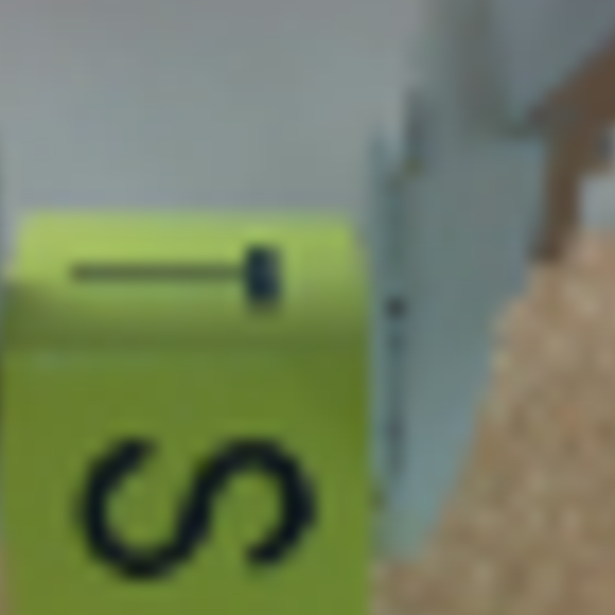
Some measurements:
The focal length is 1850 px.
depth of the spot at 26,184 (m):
0.396
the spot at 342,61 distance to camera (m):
0.395
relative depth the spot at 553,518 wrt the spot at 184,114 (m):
-0.066
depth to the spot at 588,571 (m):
0.321
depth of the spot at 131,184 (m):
0.398
